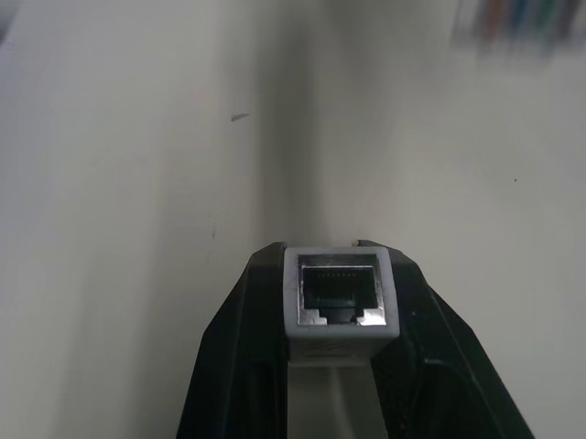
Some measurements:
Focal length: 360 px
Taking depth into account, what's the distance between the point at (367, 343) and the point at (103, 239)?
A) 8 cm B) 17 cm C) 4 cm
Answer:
A
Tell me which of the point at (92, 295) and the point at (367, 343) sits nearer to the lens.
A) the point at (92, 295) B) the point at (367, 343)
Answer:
B
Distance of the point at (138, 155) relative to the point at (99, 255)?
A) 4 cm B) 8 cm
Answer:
A
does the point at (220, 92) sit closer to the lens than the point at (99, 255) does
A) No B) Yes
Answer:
A
